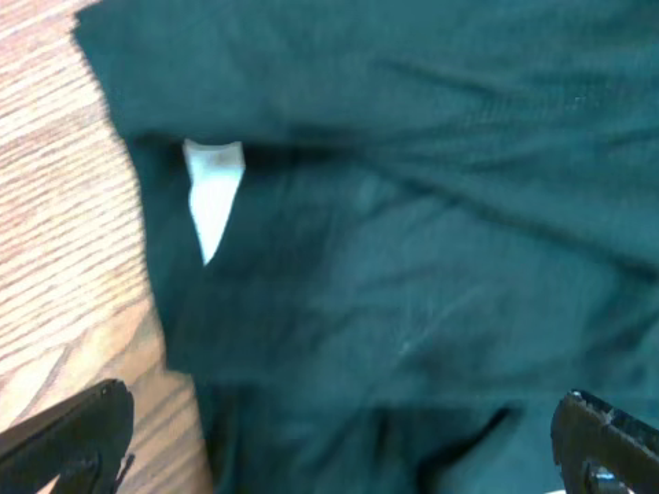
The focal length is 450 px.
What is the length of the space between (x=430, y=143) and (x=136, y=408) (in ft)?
0.601

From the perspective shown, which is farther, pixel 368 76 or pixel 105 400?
pixel 368 76

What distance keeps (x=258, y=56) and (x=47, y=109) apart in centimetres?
9.8

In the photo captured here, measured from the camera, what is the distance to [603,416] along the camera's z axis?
3.03 inches

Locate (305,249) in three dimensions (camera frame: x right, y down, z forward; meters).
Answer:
(-0.011, 0.001, 0.209)

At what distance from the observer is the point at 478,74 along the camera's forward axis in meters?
0.212

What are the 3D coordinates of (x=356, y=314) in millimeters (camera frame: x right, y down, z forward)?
(13, 32, 209)

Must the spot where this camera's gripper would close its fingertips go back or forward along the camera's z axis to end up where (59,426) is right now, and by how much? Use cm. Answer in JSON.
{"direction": "back", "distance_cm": 2.1}

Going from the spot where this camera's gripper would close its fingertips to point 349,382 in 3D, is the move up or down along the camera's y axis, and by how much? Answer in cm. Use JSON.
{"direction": "down", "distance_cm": 2.9}

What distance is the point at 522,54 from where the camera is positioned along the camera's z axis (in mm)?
214

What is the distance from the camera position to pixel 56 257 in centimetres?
20.3

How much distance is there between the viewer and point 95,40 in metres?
0.208

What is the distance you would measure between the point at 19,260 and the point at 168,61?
11.2 cm

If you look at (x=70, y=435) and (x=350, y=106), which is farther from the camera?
(x=350, y=106)

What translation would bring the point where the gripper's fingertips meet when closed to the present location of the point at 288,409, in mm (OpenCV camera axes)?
(-21, 41, 111)

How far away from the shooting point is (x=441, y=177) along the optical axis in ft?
0.704

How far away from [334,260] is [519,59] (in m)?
0.134

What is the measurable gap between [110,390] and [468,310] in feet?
0.543

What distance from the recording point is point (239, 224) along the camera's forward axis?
0.209 m

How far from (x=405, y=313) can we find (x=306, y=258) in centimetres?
5.4

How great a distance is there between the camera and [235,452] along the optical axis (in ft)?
0.669

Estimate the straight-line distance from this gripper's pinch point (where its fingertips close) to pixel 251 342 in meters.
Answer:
0.118

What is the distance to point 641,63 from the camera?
218mm

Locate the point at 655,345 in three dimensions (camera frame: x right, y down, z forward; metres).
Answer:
(0.163, 0.049, 0.214)

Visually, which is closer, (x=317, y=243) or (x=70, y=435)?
(x=70, y=435)
